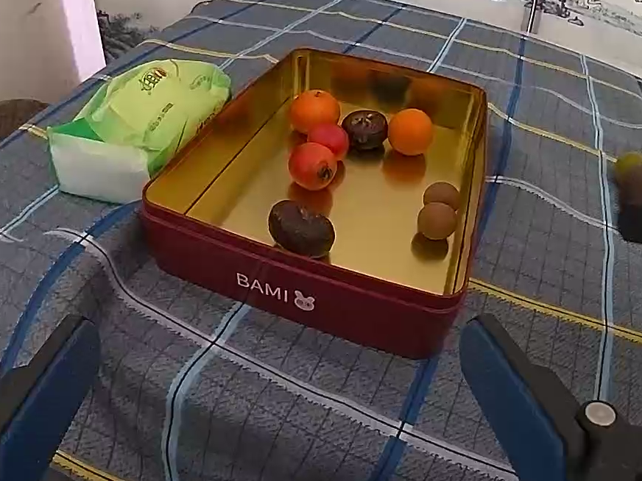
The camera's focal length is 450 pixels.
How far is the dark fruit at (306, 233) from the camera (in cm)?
24.8
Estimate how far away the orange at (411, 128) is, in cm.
35.4
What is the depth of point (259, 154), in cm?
35.4
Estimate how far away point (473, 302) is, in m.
0.242
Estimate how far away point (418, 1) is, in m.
0.802
